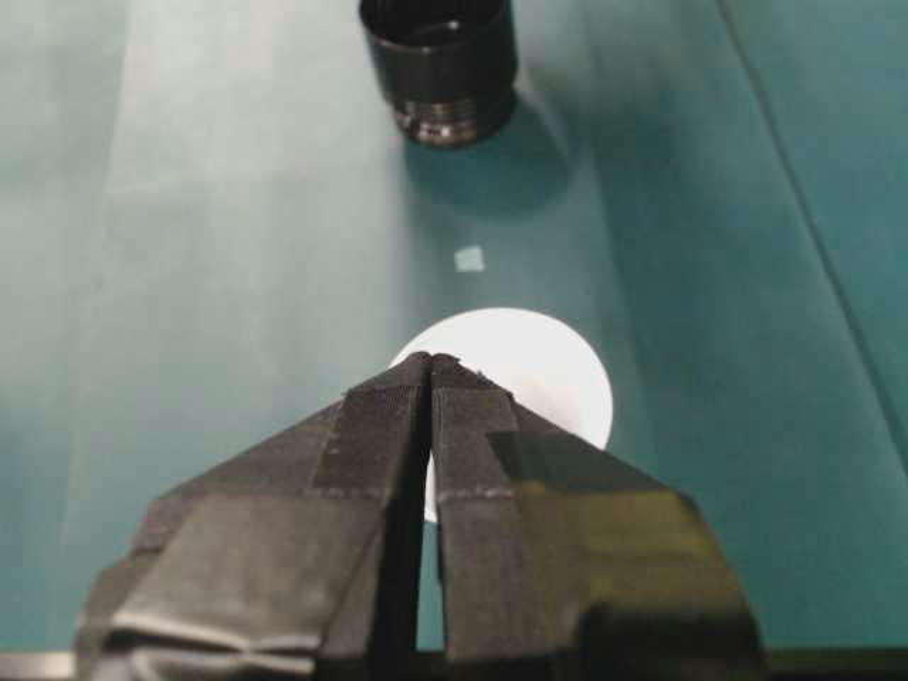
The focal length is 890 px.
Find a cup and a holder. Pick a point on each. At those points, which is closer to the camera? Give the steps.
Cup: at (568, 385), depth ≈ 34.6 cm
Holder: at (437, 64), depth ≈ 38.6 cm
Comparison: 34.6 < 38.6
Closer to the camera: cup
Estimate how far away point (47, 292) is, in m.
0.430
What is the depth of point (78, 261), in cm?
43.8
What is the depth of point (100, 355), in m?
0.405
